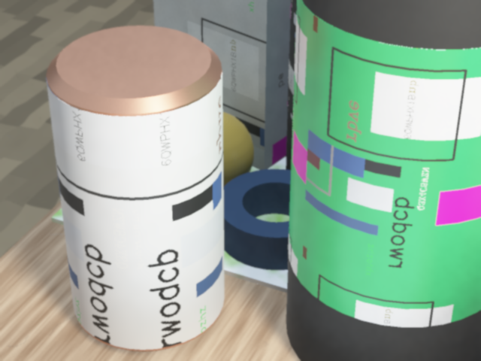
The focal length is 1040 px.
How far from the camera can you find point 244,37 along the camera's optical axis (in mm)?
505

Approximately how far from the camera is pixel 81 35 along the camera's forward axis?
7.517 feet

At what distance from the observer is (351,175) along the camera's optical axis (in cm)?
35.6

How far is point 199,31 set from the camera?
1.722ft

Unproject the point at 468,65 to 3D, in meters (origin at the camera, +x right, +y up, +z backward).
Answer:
(0.071, 0.036, -0.324)

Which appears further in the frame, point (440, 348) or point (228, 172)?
point (228, 172)

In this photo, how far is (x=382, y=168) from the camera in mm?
349

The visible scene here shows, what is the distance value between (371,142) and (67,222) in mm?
134

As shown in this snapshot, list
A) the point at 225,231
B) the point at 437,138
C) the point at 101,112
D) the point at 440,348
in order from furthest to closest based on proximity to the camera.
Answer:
1. the point at 225,231
2. the point at 440,348
3. the point at 101,112
4. the point at 437,138

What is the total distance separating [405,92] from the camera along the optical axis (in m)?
0.330

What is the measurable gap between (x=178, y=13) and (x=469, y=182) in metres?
0.226

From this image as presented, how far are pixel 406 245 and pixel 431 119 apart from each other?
0.171 feet

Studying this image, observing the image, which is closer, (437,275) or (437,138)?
(437,138)

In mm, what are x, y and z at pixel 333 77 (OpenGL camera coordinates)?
(31, 34, -342)

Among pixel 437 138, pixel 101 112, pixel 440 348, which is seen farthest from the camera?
pixel 440 348

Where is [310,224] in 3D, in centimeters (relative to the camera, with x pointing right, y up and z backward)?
(2.6, -1.6, -38.5)

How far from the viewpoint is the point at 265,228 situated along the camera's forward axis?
18.49 inches

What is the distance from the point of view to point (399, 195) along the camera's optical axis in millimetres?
353

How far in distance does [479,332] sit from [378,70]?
0.420 feet

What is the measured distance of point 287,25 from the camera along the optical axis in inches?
19.94

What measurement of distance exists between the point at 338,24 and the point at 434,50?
0.105 ft

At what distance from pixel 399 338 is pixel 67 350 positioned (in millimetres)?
141
